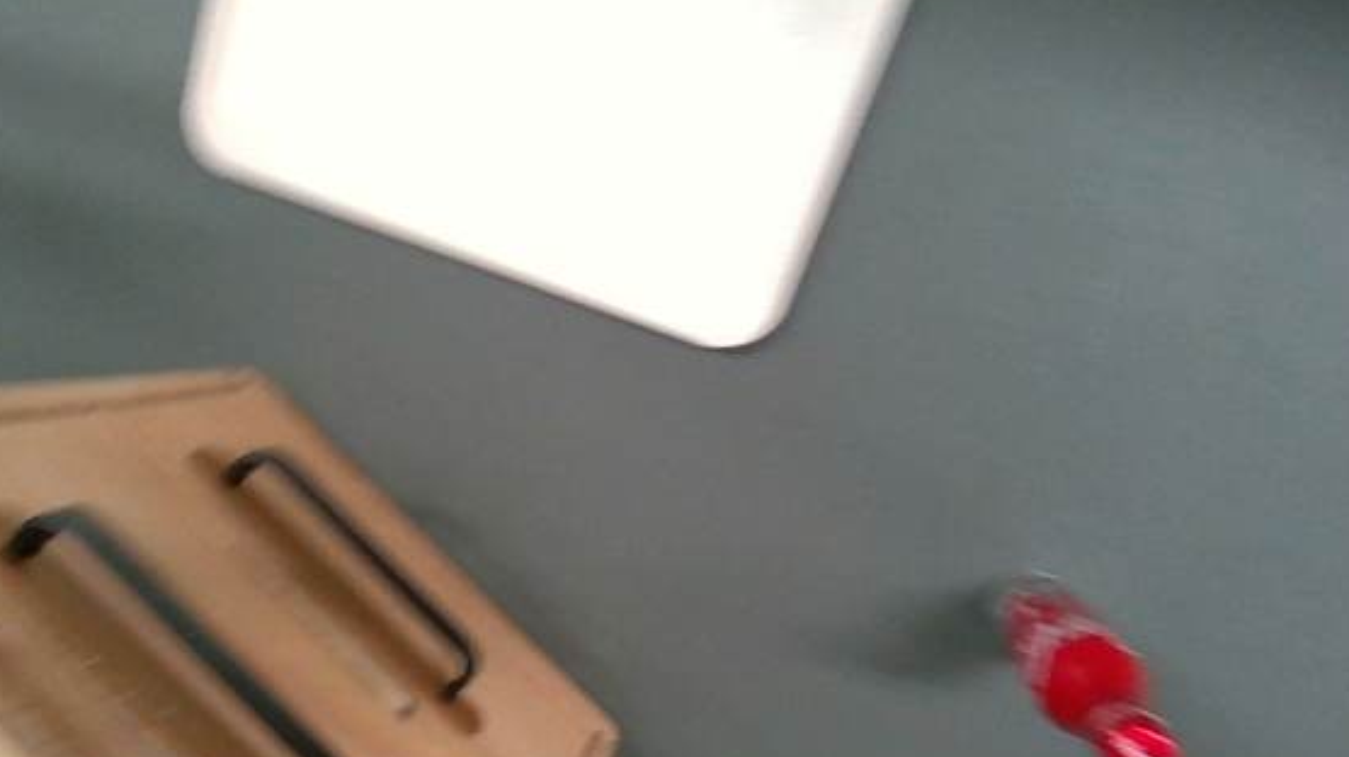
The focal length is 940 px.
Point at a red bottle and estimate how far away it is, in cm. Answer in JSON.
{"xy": [1085, 675], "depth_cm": 45.0}
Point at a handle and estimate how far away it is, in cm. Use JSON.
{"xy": [78, 522], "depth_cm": 36.2}
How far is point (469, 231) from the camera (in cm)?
57.4
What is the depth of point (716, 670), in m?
0.615
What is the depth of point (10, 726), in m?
0.304
